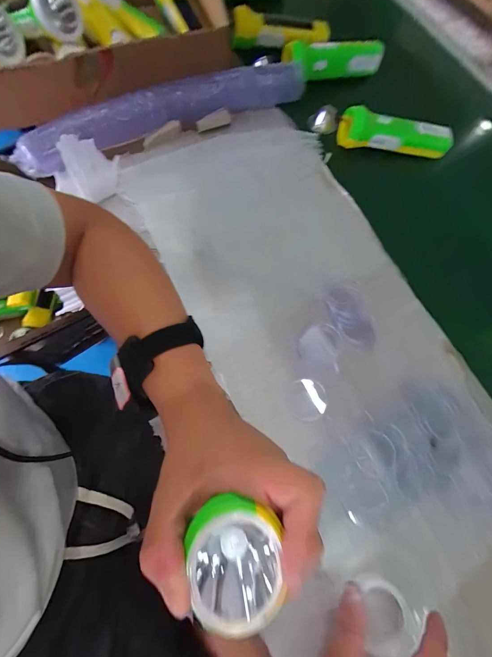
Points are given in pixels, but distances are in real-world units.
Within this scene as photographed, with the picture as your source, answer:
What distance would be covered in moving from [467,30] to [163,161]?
0.603m

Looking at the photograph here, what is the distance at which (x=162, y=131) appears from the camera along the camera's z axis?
0.357 meters

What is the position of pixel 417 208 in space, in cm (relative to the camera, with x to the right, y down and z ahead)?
(32.6, -23.0, 51.1)

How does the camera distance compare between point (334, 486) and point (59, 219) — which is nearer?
point (59, 219)

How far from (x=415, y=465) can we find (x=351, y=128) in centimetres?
43.7

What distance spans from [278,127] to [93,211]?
292mm

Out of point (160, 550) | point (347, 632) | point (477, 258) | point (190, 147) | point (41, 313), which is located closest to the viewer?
point (160, 550)

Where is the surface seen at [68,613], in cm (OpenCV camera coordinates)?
(-20.2, 32.1, 32.7)

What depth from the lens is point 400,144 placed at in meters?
0.386

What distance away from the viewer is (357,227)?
35.2 centimetres

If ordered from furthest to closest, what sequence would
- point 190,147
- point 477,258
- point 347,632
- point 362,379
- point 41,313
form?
1. point 41,313
2. point 477,258
3. point 190,147
4. point 362,379
5. point 347,632

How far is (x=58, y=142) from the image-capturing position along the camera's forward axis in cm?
30.0

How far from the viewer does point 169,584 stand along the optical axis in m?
0.125

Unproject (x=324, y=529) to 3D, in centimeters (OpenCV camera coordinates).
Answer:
(7.7, 19.7, 28.3)

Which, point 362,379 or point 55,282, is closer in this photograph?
point 55,282

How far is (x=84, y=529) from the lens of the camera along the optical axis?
34.5cm

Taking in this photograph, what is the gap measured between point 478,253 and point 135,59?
2.243 ft

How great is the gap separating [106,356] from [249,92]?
37.38 inches

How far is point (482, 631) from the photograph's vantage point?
285 millimetres

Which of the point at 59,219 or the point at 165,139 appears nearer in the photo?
the point at 59,219

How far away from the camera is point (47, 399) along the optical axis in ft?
1.214

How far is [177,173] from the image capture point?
36.6cm

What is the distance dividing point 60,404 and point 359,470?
0.382 meters
